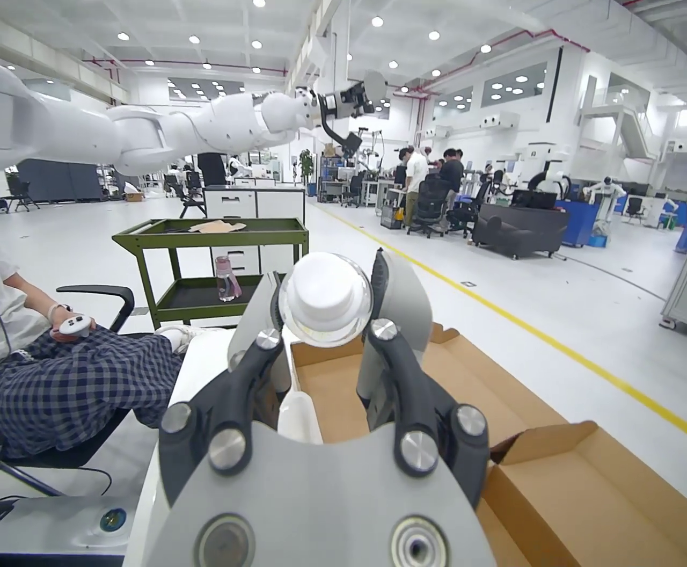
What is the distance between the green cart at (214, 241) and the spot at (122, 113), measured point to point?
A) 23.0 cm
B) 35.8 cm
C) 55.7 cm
C
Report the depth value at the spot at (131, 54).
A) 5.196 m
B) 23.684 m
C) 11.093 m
A
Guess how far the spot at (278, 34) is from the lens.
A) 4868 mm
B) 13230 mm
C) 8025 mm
A
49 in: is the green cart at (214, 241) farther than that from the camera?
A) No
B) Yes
A
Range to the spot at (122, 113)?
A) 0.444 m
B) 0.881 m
A
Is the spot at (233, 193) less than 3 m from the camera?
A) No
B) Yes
B
